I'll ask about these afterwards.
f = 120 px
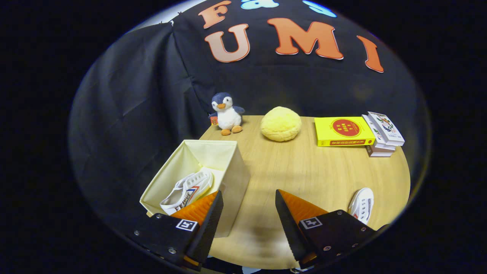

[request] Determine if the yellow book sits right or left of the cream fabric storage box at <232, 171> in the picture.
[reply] Right.
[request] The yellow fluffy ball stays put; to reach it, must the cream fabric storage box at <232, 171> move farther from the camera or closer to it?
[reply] Farther.
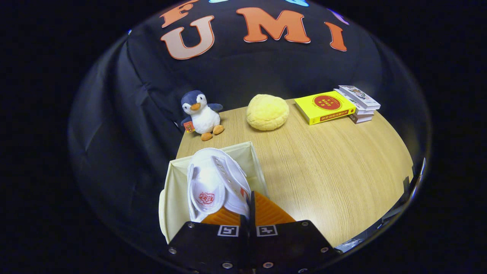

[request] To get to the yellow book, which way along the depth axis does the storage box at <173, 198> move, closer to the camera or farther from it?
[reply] Farther.
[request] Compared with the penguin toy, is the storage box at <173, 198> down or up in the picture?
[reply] Down.
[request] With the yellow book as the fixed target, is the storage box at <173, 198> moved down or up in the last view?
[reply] Up.
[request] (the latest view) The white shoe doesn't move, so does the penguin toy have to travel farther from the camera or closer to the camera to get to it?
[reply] Closer.
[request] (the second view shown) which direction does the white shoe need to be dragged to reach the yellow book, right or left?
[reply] Right.
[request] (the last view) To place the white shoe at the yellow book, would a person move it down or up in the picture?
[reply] Up.
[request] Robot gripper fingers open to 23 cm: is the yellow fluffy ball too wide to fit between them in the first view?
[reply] Nope.
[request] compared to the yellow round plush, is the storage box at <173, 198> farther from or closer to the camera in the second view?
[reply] Closer.
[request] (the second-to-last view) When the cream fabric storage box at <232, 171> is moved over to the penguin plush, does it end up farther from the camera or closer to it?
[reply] Farther.
